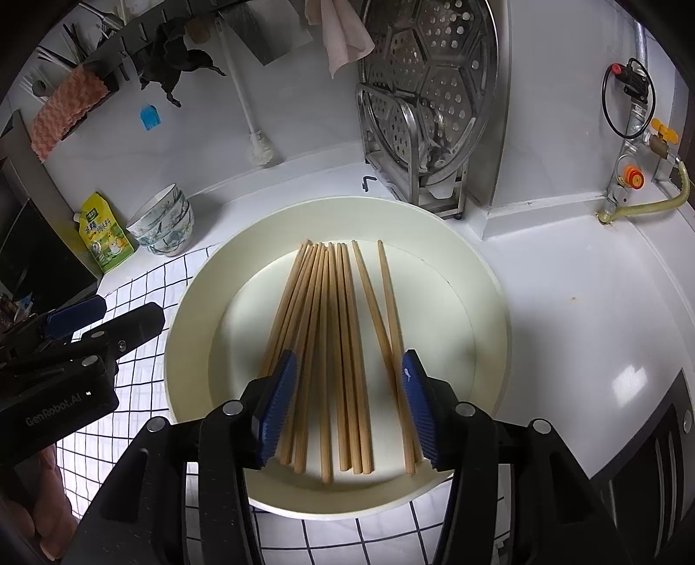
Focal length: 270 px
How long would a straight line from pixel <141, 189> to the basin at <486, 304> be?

approx 61.3 centimeters

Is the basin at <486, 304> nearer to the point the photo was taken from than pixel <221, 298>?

yes

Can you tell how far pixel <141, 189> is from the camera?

It's 39.1 centimeters away.

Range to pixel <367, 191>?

Estimated at 41.4 centimeters.

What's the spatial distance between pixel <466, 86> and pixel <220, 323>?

It's about 33.7 centimeters.

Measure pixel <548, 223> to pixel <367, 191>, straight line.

Somewhere around 30.2 centimeters.

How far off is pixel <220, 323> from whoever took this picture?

Estimated at 27.4 centimeters.

